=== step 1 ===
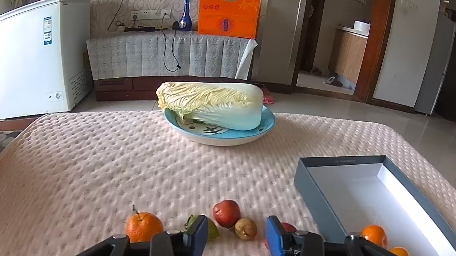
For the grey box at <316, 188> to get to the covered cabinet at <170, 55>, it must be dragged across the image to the left.
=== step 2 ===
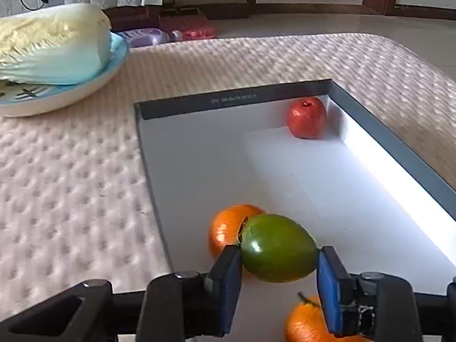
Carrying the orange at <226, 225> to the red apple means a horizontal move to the right in the frame.
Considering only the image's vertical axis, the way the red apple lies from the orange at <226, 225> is up.
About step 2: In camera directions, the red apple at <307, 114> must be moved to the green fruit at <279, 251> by 2.2 cm left, 6.8 cm down and 19.0 cm back.
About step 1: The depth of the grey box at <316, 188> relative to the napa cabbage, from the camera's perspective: closer.
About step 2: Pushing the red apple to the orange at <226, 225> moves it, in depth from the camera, closer
